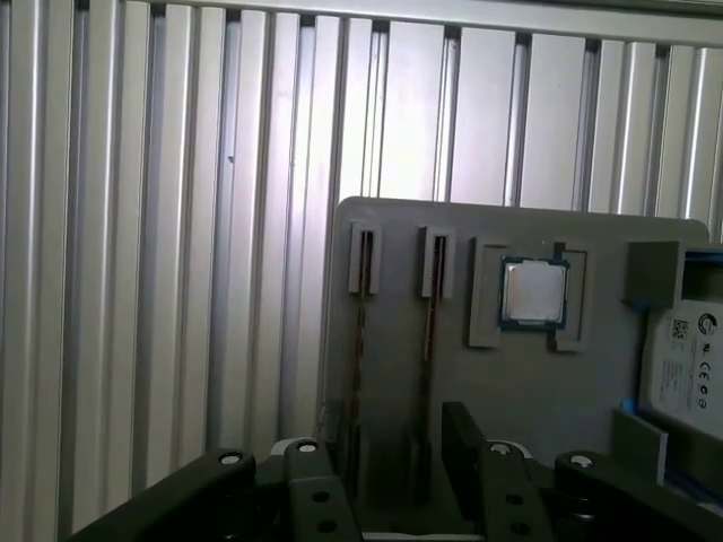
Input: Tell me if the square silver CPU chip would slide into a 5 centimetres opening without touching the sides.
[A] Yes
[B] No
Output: A
